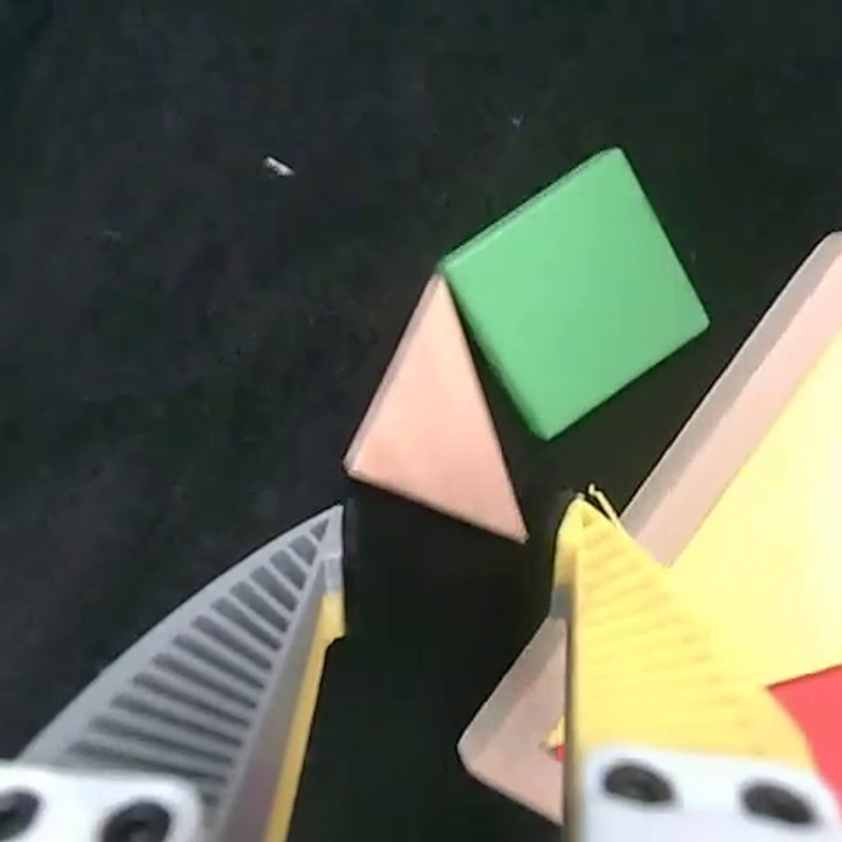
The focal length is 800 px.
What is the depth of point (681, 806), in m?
0.071
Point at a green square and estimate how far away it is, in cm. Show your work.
Position in the image: (576, 297)
Opposite edges: (487, 354), (665, 235)
Size in the image = sqrt((665 - 487)**2 + (354 - 235)**2) = 214 px
Actual size ~ 3.7 cm
Depth = focal length * actual size / size in the image = 800 * 3.7 / 214 = 13.8 cm
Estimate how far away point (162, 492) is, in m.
0.137
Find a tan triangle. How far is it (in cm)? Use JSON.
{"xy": [427, 442], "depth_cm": 14.2}
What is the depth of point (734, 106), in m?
0.145
